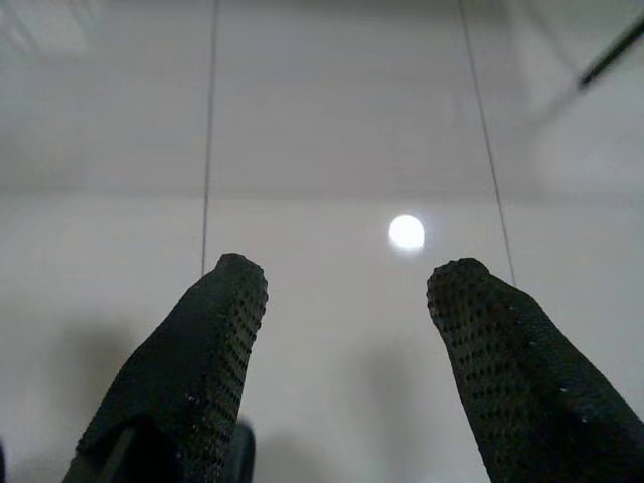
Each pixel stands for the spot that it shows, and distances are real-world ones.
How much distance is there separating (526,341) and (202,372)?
0.053m

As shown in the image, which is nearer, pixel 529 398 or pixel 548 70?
pixel 529 398

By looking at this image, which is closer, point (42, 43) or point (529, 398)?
point (529, 398)

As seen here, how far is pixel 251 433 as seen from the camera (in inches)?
22.39

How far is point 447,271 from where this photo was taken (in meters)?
0.096

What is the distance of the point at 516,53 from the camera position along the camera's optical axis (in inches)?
34.30

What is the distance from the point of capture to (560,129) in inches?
33.02

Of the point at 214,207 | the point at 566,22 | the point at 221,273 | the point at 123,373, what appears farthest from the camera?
the point at 566,22

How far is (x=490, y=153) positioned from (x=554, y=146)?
5.51 inches

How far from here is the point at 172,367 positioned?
2.42 inches

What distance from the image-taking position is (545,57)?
87.2 centimetres

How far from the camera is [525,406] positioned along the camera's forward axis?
0.064 m

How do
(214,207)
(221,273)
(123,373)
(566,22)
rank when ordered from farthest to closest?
(566,22)
(214,207)
(221,273)
(123,373)

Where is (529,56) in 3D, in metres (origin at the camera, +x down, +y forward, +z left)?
(-0.387, 0.871, -0.455)

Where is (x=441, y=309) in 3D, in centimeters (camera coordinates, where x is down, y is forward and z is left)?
(1.8, 9.8, -2.9)

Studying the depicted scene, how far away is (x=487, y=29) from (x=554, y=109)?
0.229 m

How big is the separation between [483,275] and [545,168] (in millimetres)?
852

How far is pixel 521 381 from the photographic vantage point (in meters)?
0.065

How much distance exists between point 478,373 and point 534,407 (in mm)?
16

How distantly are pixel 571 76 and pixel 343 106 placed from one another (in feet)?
1.634

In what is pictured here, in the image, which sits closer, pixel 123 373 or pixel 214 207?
pixel 123 373

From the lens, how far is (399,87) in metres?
0.846

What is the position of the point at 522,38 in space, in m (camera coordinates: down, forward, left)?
(-0.430, 0.879, -0.444)
